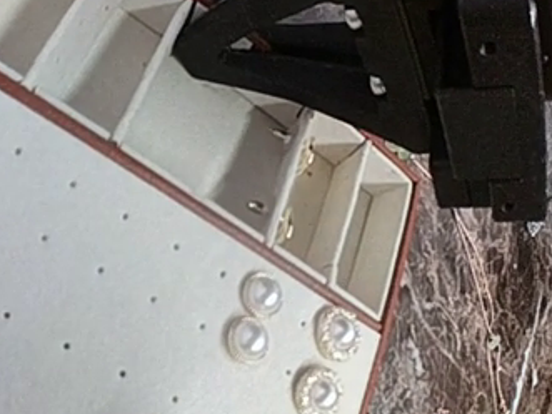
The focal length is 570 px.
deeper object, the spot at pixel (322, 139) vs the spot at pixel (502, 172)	the spot at pixel (322, 139)
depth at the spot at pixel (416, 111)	14 cm
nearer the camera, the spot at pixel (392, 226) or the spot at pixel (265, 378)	the spot at pixel (265, 378)
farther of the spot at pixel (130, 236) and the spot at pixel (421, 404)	the spot at pixel (421, 404)
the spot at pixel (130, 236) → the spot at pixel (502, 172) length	8 cm
